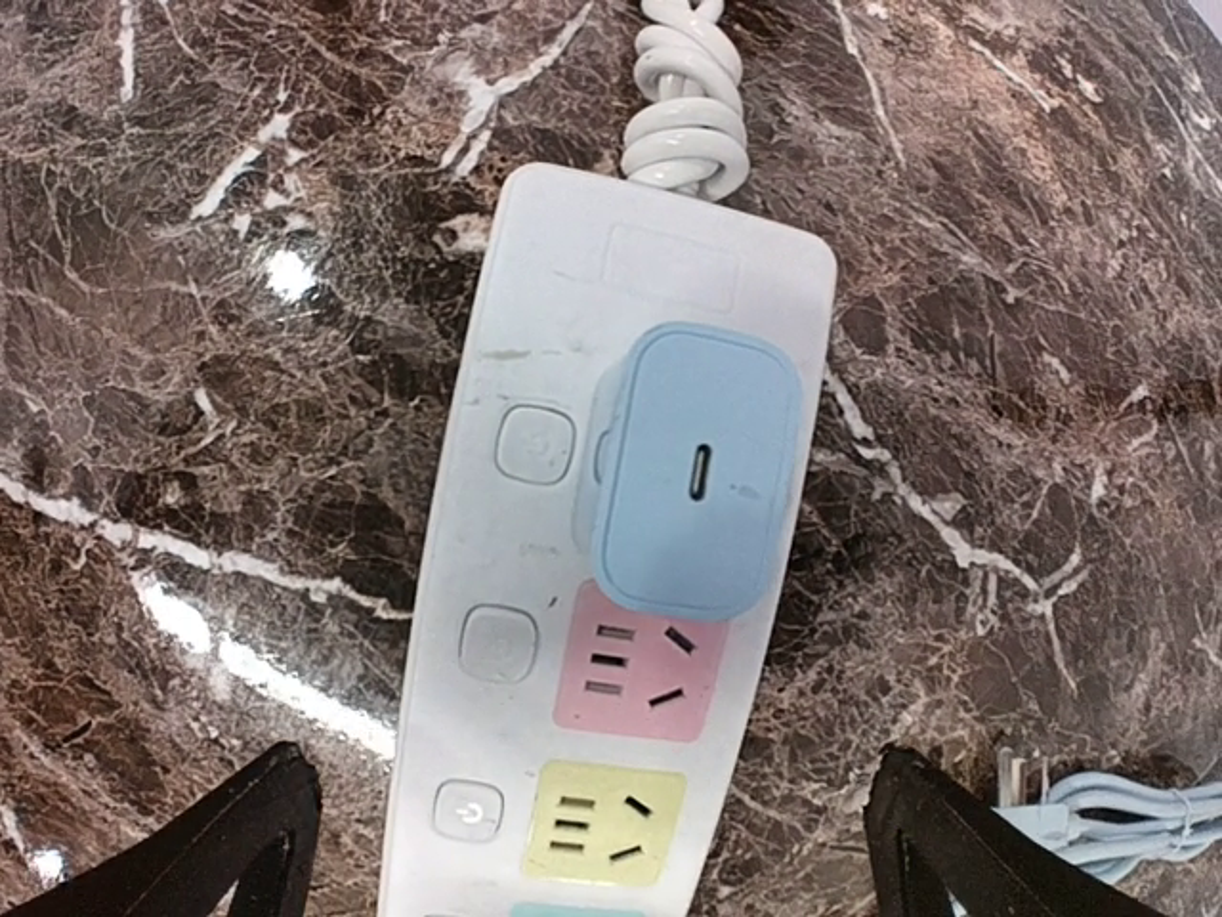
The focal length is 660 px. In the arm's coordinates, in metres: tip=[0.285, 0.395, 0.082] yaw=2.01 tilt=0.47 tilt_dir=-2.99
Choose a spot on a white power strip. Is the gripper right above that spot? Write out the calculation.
White power strip: at (569, 721)
Spot straight below the gripper: (569, 705)
Offset right in the picture ≈ 0.000 m
Offset up in the picture ≈ -0.004 m
Picture right, in the arm's axes = (cos(yaw), sin(yaw)) = (cos(2.01), sin(2.01)) = (-0.425, 0.905)
Picture up, in the arm's axes = (-sin(yaw), cos(yaw)) = (-0.905, -0.425)
Move = offset right * picture right + offset up * picture up = 0.000 * (-0.425, 0.905) + (-0.004) * (-0.905, -0.425) = (0.004, 0.002) m
Goal = tip + move = (0.285, 0.395) + (0.004, 0.002) = (0.289, 0.397) m
Distance to move = sqrt(0.004^2 + 0.002^2) = 0.004 m
Lined up (within 0.02 m)? 0.004 < 0.02, so yes
